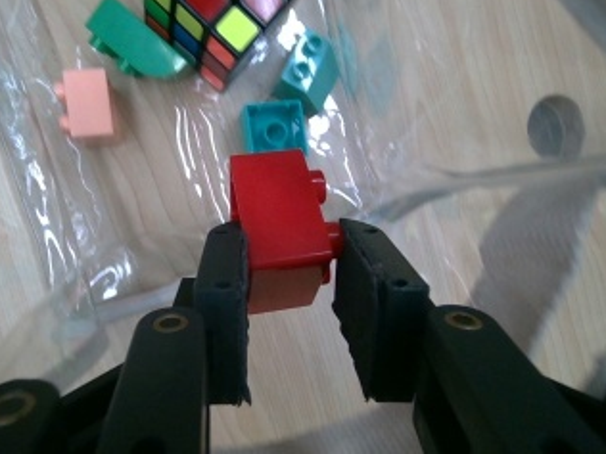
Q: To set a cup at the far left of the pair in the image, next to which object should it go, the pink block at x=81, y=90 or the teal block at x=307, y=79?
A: the pink block
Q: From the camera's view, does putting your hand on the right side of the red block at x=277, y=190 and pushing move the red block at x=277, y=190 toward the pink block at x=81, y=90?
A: yes
